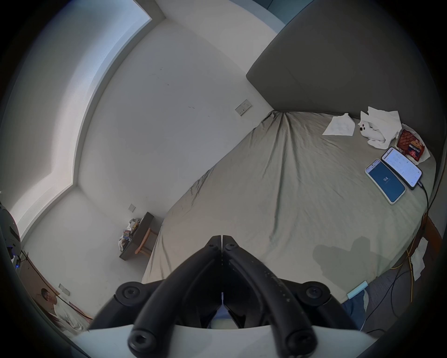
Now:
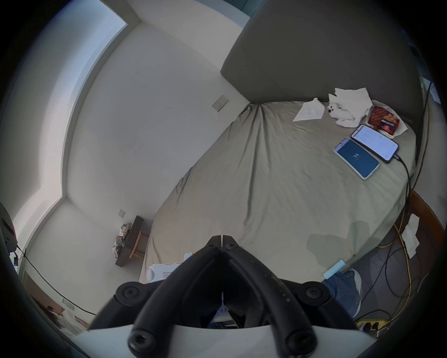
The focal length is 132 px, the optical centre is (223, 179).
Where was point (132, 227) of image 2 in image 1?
[141, 223]
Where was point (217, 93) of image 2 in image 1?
[241, 96]
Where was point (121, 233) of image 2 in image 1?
[129, 228]
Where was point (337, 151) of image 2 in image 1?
[369, 172]
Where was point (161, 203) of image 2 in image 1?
[174, 203]
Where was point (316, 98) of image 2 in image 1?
[346, 114]
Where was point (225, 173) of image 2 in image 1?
[248, 182]
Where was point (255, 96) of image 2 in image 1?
[281, 104]
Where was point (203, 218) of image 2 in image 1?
[222, 226]
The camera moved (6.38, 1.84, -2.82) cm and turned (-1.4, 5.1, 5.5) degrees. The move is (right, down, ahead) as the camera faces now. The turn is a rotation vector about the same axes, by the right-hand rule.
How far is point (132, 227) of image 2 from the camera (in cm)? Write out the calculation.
In image 1: (141, 223)
Lens distortion: too large to triangulate
Depth by eye ≈ 157.6 cm
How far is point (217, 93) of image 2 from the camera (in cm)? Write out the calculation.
In image 1: (241, 96)
Lens distortion: too large to triangulate
Depth by eye ≈ 123.0 cm
